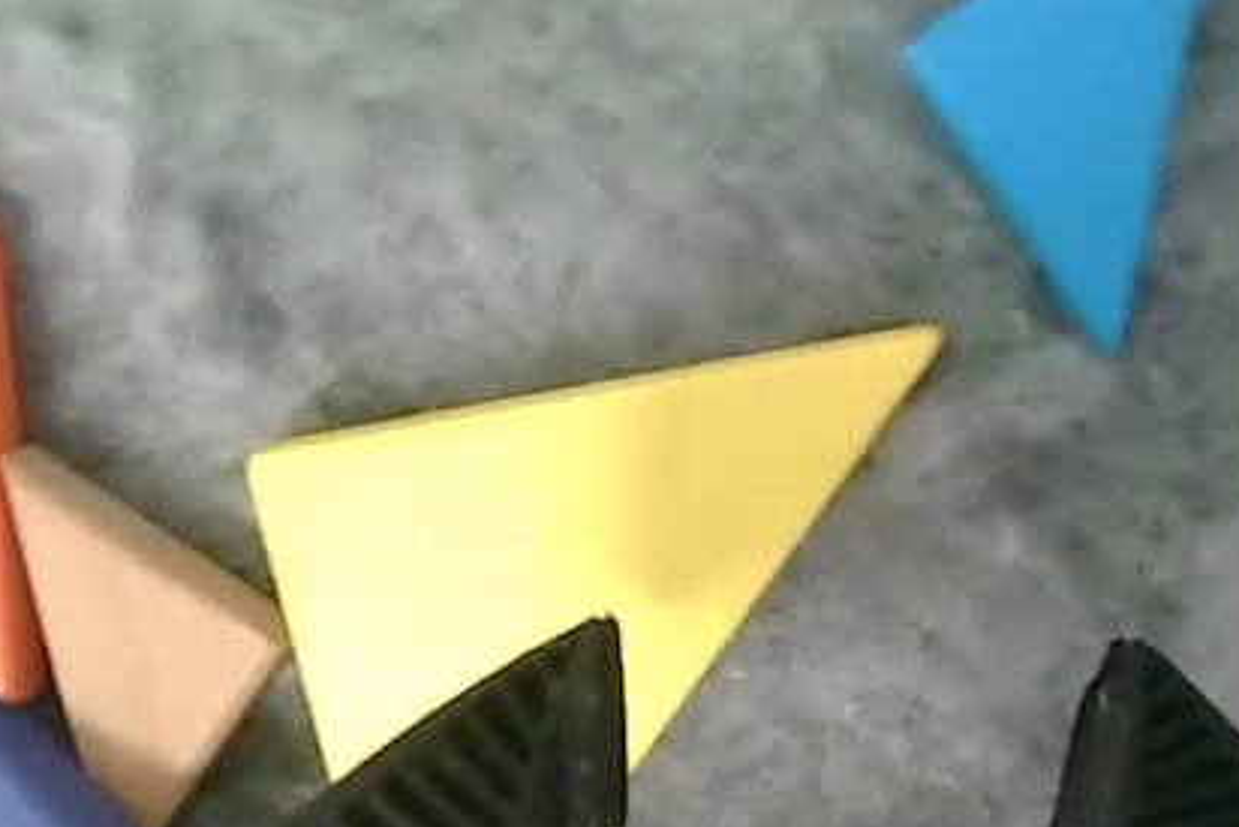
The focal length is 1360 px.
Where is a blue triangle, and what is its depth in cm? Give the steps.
Location: (1093, 64)
Endpoints: (929, 23), (1181, 80)
Apparent size = √((1181 - 929)² + (80 - 23)²) = 258 px
Actual size ≈ 2.3 cm
Depth = focal length · actual size / apparent size = 1360 · 2.3 / 258 = 12.1 cm
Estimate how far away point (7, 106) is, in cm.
14.0
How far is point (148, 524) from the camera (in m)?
0.148
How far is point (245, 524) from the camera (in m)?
0.147
